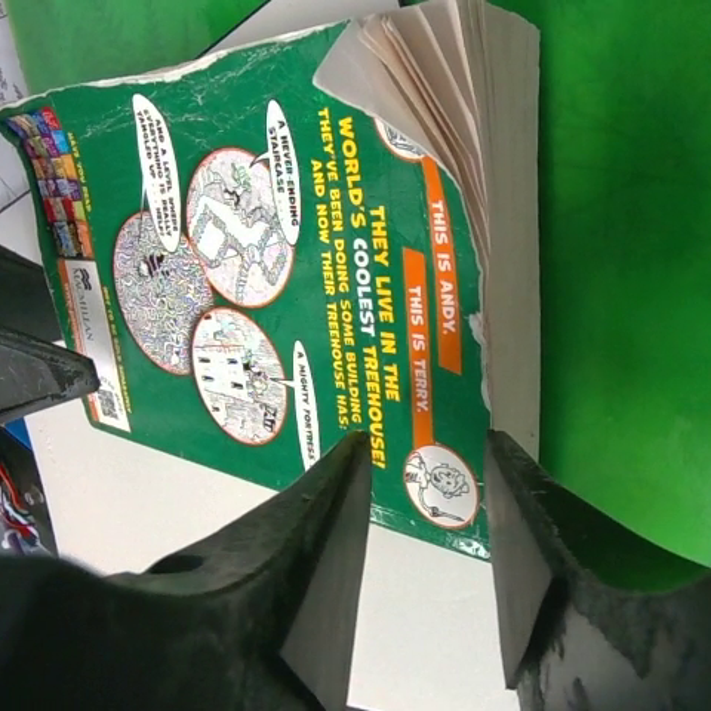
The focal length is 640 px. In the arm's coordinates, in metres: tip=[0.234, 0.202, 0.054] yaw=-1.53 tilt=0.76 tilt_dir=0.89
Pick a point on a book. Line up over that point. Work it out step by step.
Book: at (286, 191)
Spot straight below the gripper: (448, 426)
Offset right in the picture ≈ -0.052 m
Offset up in the picture ≈ 0.051 m
Picture right, in the arm's axes = (cos(yaw), sin(yaw)) = (cos(-1.53), sin(-1.53)) = (0.041, -0.999)
Picture up, in the arm's axes = (-sin(yaw), cos(yaw)) = (0.999, 0.041)
Move = offset right × picture right + offset up × picture up = -0.052 × (0.041, -0.999) + 0.051 × (0.999, 0.041) = (0.049, 0.054) m
Target = tip + move = (0.234, 0.202) + (0.049, 0.054) = (0.283, 0.256) m
Length of the move = √(0.049² + 0.054²) = 0.073 m
Lined up before moving (within 0.02 m)? 0.073 ≥ 0.02, so no
